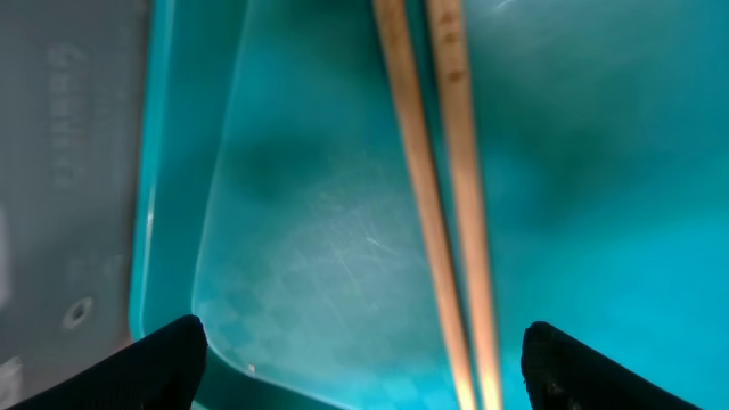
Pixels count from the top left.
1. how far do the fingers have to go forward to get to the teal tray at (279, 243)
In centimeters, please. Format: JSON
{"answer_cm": 4.0}
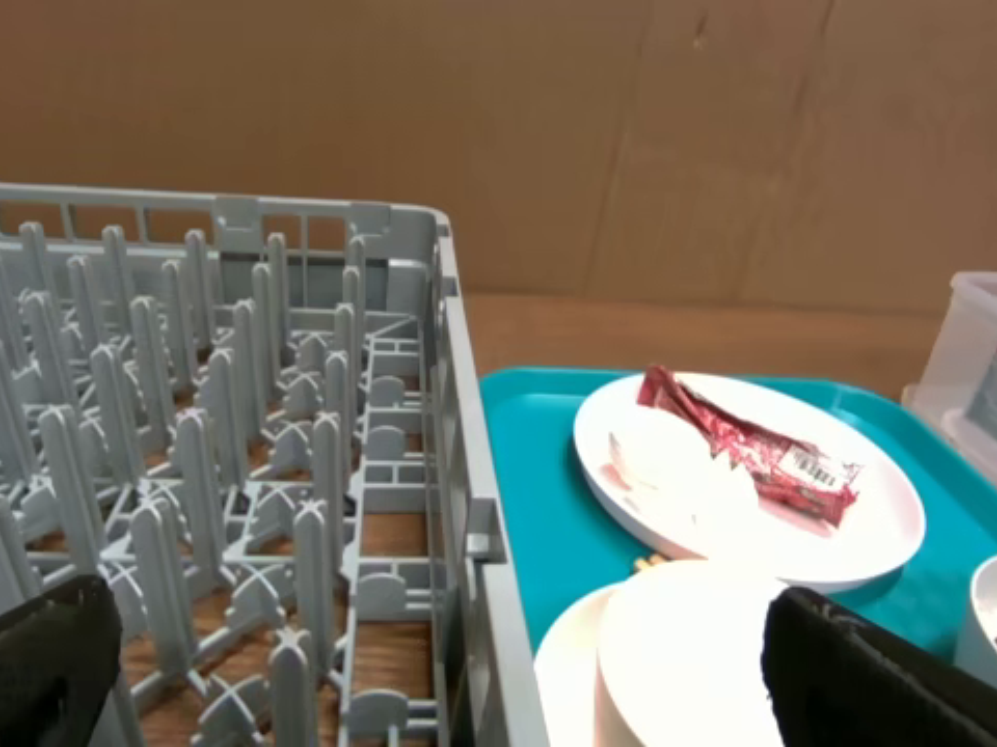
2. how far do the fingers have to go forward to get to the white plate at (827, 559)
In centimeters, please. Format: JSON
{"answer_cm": 19.0}
